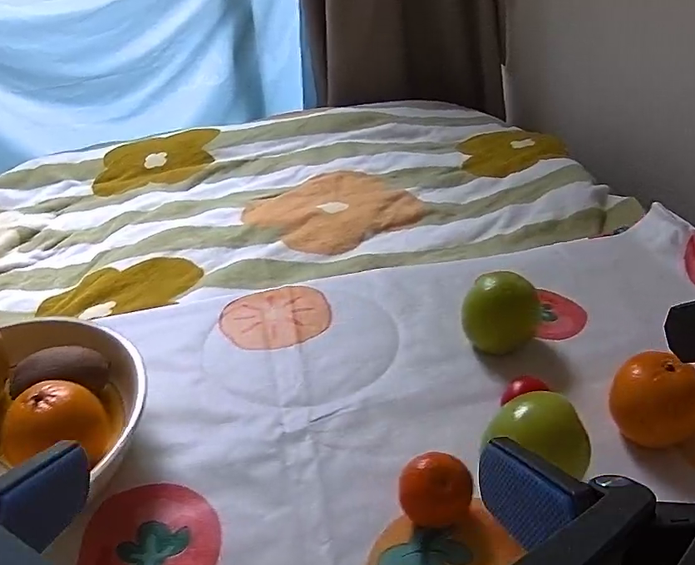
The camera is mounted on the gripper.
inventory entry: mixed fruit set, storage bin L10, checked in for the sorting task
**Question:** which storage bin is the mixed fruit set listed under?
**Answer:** it's listed under storage bin L10.

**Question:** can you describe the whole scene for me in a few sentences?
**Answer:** some round fruits are sitting on a white cloth printed with fruit, with a bowl holding more fruit on the left. behind that is a striped, flowery bedspread, with a light blue curtain and a brown one at the back. dark gripper parts with blue pads poke in at the lower edges.

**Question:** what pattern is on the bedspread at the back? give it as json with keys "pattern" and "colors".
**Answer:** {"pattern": "wavy stripes with large flowers", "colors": ["white", "green", "mustard", "orange"]}

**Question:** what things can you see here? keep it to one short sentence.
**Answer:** there are green and orange fruits, a small red item, a bowl with a brown oval fruit and an orange one, a fruit-print cloth, a flowery bedspread, curtains and parts of a gripper.

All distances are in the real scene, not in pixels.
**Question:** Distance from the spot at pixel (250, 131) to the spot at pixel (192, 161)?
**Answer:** ~14.4 centimeters

